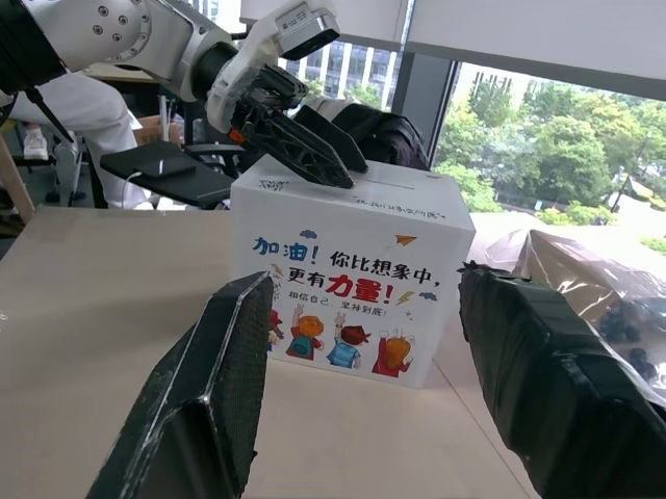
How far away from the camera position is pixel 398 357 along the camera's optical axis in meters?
0.305

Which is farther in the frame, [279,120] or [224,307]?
[279,120]

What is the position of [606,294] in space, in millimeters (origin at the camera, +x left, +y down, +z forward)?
(-244, 39, 356)

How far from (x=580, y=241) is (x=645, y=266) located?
0.185ft

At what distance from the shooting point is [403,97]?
1.037 m

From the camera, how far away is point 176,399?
0.198 feet

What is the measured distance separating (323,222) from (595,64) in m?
0.537

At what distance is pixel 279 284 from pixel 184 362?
236 millimetres

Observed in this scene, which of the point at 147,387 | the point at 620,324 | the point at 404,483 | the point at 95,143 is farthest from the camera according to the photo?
the point at 95,143

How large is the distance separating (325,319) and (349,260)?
0.051 metres

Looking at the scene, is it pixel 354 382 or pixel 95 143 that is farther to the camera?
pixel 95 143

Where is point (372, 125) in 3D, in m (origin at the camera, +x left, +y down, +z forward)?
(-0.093, -0.259, 0.852)

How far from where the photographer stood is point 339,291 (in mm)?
296

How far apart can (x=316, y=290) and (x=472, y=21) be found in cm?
68.8

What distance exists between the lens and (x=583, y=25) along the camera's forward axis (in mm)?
584

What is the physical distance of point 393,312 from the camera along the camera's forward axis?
293mm

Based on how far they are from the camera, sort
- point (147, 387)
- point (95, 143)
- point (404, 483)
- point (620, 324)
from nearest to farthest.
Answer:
1. point (147, 387)
2. point (404, 483)
3. point (620, 324)
4. point (95, 143)

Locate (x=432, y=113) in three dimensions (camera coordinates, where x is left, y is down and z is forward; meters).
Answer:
(-0.274, -0.356, 1.070)

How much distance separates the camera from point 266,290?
10.1 centimetres

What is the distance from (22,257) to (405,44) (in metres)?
0.821

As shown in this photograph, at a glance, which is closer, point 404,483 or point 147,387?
point 147,387

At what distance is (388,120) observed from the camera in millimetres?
861

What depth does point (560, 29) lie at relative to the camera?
61.1cm
